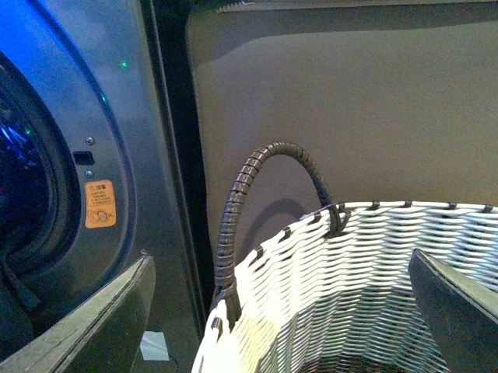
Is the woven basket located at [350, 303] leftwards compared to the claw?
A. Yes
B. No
B.
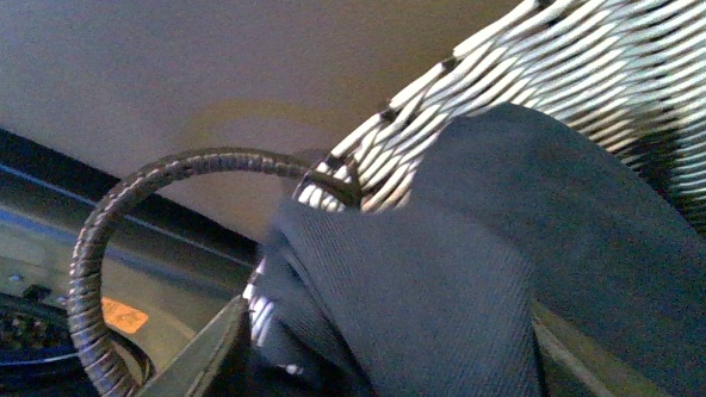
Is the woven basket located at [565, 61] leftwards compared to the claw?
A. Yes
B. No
B.
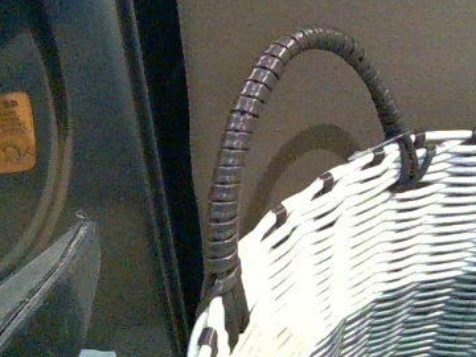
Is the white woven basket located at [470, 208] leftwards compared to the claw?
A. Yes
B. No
B.
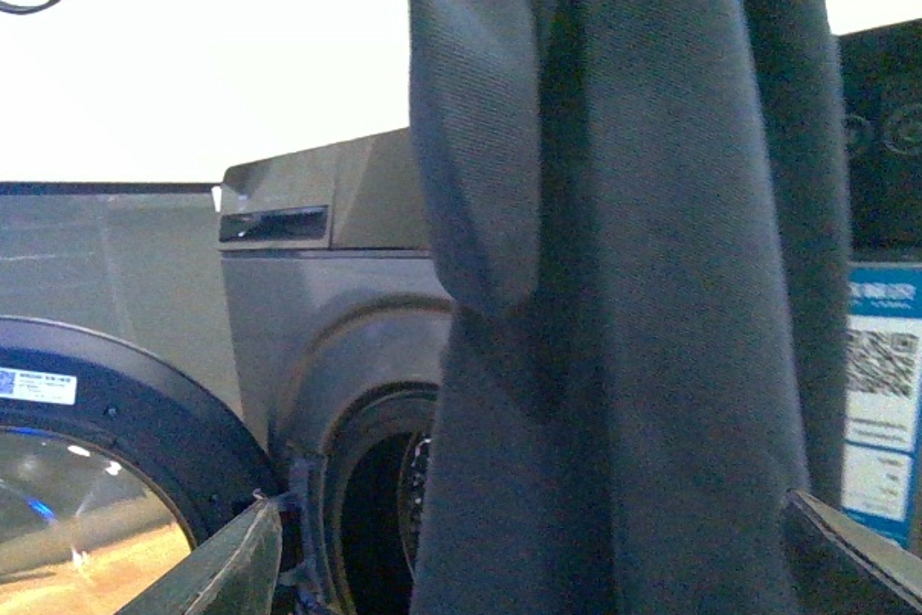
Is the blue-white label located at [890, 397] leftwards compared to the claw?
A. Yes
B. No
B.
